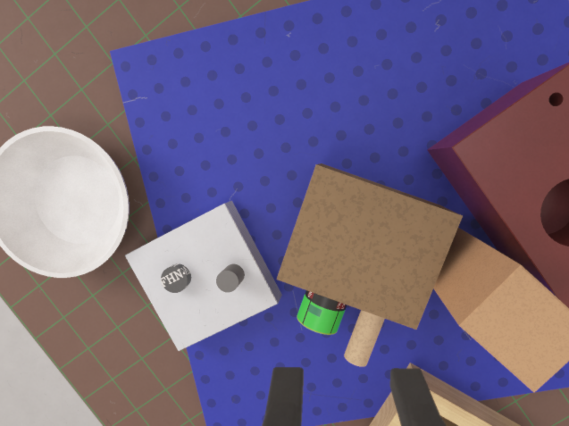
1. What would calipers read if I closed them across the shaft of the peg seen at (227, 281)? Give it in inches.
0.6 inches
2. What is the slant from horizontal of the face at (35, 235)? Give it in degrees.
51°
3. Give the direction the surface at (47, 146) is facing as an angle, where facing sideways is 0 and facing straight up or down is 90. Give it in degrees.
37°
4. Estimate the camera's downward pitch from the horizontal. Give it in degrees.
79°
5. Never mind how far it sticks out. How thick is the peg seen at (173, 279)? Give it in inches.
0.7 inches
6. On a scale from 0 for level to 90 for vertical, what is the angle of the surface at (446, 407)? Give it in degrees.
1°
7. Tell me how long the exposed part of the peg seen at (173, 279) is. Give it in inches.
0.3 inches
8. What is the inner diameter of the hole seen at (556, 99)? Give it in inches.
0.3 inches
